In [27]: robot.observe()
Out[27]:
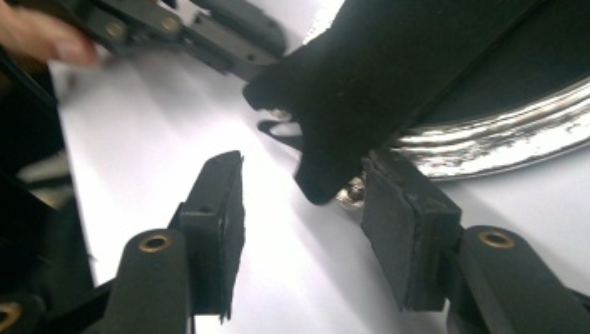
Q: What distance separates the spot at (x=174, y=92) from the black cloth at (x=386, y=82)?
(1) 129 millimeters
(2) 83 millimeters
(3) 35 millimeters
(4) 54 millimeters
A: (1)
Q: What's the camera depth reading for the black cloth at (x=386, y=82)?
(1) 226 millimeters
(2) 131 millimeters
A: (2)
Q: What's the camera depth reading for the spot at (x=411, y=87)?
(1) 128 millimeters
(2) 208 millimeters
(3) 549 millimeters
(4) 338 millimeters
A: (1)
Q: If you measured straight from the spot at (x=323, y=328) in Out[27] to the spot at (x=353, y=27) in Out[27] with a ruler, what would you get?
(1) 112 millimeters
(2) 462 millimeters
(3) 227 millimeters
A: (1)
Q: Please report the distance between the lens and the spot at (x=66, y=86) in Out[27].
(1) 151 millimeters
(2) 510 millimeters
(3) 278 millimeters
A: (3)
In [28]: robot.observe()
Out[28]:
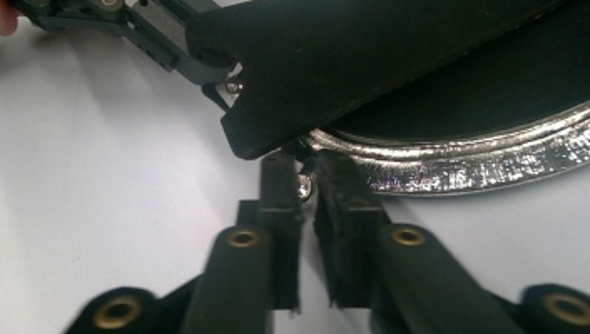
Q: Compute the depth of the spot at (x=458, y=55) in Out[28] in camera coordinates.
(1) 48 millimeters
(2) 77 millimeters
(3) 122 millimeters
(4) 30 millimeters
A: (3)
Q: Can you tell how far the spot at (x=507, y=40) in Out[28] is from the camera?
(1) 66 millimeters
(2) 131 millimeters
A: (2)
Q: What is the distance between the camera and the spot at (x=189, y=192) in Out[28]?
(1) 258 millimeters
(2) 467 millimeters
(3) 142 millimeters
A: (3)
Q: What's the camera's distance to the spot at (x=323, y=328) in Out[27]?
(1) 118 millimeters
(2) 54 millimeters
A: (1)
